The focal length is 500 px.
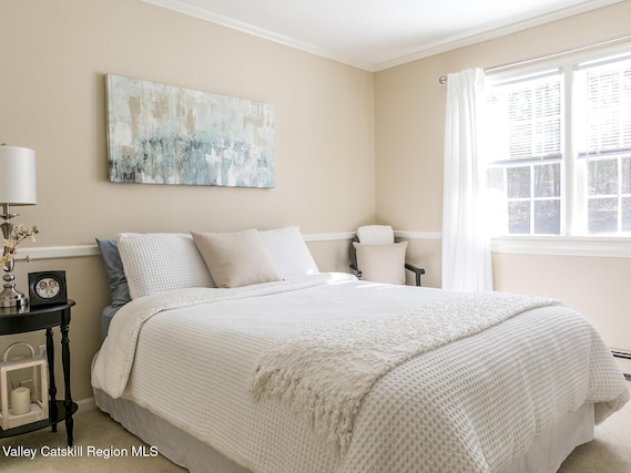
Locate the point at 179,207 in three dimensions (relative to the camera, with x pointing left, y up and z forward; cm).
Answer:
(92, 19, 335)

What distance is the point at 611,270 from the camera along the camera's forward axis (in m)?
3.48

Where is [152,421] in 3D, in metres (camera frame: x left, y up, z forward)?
(0.78, -0.88, 2.36)

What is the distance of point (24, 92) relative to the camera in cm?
268

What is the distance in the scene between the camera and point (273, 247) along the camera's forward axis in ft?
11.3

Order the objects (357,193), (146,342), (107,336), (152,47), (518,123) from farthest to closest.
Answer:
(357,193)
(518,123)
(152,47)
(107,336)
(146,342)

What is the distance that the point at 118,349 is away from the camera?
7.80 feet

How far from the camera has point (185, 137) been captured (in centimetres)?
332

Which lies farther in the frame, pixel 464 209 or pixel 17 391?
pixel 464 209

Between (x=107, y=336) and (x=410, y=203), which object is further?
(x=410, y=203)

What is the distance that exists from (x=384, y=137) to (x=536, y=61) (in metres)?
1.47

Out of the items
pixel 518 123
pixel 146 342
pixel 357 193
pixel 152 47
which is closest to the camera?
pixel 146 342

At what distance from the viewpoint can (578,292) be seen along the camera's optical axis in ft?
11.9

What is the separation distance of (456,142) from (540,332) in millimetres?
2389

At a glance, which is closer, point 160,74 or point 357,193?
point 160,74

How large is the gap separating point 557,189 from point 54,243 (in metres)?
3.46

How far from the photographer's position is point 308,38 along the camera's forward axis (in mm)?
4050

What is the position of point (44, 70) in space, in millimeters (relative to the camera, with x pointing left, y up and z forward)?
(1508, 927, 2749)

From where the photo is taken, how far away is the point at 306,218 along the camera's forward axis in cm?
426

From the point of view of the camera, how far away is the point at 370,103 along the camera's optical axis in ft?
15.9

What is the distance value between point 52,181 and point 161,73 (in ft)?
3.29

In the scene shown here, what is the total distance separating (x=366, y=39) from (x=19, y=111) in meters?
2.66

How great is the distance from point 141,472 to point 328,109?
3.25m
